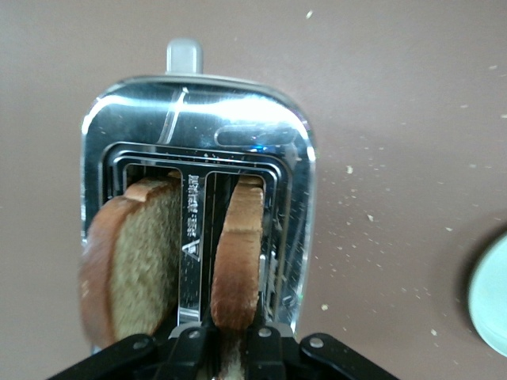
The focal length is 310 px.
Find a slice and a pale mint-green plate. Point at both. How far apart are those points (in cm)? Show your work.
Slice: pixel (238, 253), depth ≈ 13.5 cm
Pale mint-green plate: pixel (493, 301), depth ≈ 38.9 cm
Offset across the image ≈ 32.9 cm
Depth offset = 38.9 - 13.5 = 25.4 cm
Distance = √(offset across the image² + depth offset²) = √(32.9² + 25.4²) = 41.6 cm
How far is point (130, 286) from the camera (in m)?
0.178
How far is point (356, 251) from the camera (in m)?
0.388
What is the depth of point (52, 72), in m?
0.356
